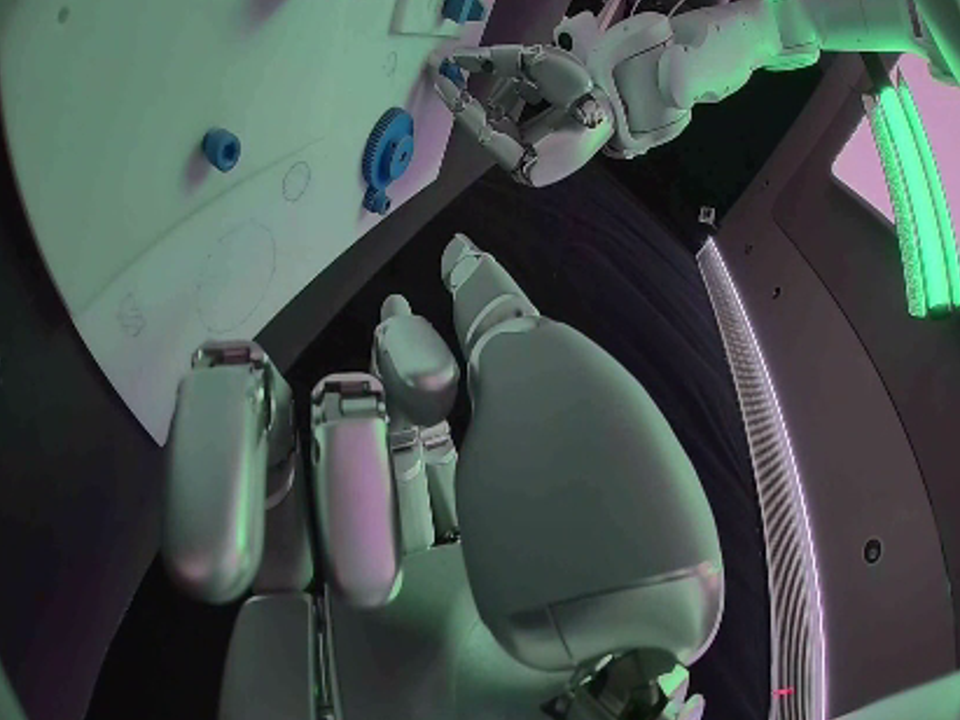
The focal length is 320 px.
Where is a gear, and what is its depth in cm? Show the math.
Location: (386, 153)
Endpoints: (370, 188), (407, 112)
Size in the image = sqrt((407 - 370)^2 + (188 - 112)^2) = 85 px
True size: about 6.2 cm
Distance = focal length * true size / size in the image = 320 * 6.2 / 85 = 23.3 cm
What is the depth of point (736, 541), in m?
0.946
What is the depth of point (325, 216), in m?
0.222
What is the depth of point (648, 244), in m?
2.018
